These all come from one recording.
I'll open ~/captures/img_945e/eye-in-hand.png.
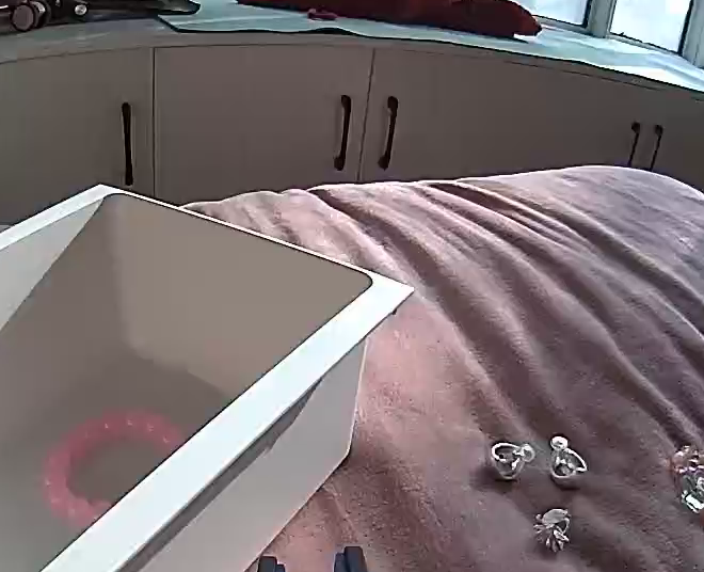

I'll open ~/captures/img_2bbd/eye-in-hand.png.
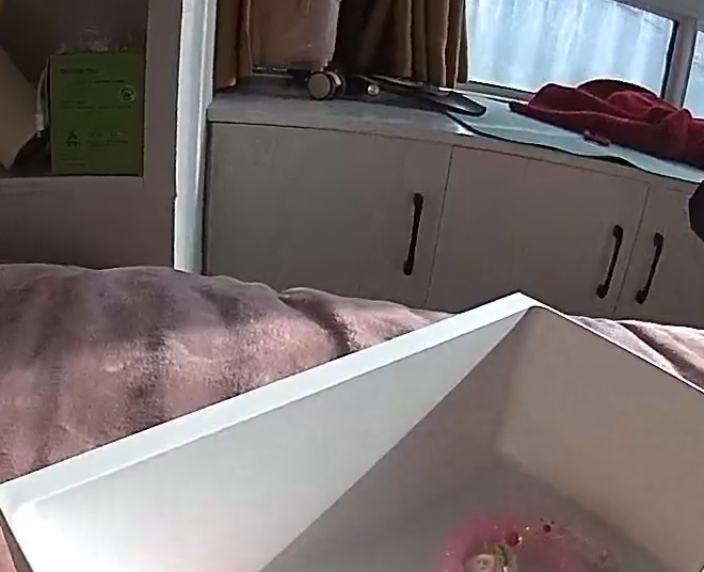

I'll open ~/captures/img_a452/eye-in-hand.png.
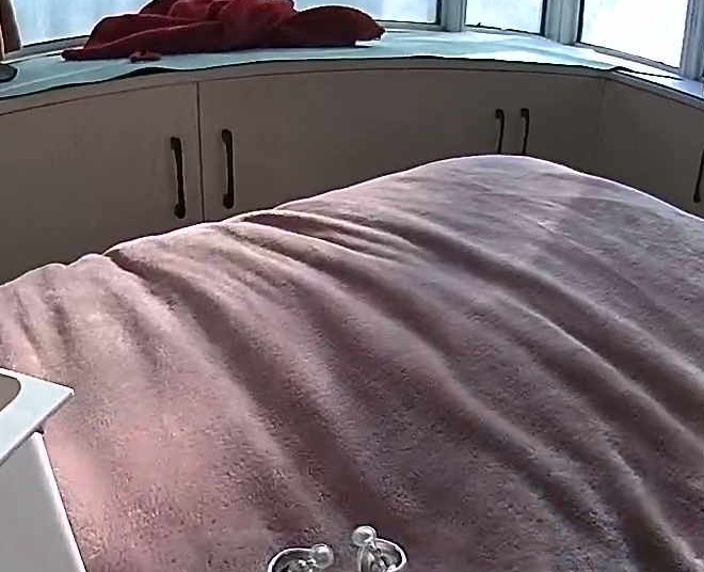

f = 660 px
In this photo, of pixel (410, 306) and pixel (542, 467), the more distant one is pixel (410, 306).
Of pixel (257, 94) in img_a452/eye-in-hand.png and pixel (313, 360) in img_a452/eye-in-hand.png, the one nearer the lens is pixel (313, 360) in img_a452/eye-in-hand.png.
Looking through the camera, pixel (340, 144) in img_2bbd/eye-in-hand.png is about 0.947 metres away.
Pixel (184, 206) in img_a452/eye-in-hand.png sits 1.008 metres from the camera.
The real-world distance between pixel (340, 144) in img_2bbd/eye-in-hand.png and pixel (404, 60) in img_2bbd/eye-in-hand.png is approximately 0.400 metres.
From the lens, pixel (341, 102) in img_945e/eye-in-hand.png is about 1.054 metres away.
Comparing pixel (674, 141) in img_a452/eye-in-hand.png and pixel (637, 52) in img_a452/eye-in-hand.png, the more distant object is pixel (637, 52) in img_a452/eye-in-hand.png.
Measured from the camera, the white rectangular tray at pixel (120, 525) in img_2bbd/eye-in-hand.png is 0.207 metres away.
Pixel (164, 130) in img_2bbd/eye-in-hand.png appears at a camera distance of 0.580 metres.
